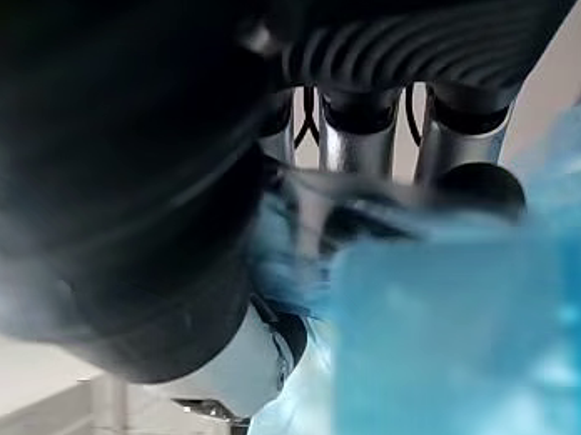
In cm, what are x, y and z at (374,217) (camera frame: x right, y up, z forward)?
(1.6, 0.0, 9.8)

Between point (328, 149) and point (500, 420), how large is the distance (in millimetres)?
78

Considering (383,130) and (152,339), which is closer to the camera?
(152,339)

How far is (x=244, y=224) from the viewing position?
75mm

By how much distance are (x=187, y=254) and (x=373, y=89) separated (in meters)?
0.04

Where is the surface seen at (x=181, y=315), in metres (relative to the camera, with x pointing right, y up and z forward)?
(-0.016, -0.015, 0.074)

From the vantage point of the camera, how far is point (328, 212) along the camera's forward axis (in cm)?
10.0

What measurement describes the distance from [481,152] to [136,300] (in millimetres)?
84

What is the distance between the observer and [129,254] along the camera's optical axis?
6.2 centimetres

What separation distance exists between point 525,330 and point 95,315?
2.44 inches

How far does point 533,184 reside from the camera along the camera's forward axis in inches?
4.34

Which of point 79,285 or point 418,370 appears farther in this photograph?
point 418,370

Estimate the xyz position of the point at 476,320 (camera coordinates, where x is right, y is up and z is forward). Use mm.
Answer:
(30, -17, 80)

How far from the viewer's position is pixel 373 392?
8.5cm

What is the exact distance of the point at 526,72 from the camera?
0.08 meters

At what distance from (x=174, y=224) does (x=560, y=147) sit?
0.284 feet

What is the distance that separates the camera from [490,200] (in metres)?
0.11

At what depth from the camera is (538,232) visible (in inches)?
3.12

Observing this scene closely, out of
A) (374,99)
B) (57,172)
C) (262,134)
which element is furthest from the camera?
(374,99)

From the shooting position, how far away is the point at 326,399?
129 millimetres

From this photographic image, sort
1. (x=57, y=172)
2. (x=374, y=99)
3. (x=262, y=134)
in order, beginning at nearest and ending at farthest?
(x=57, y=172) < (x=262, y=134) < (x=374, y=99)

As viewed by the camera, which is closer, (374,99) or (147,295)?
(147,295)

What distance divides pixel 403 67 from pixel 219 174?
0.102 ft
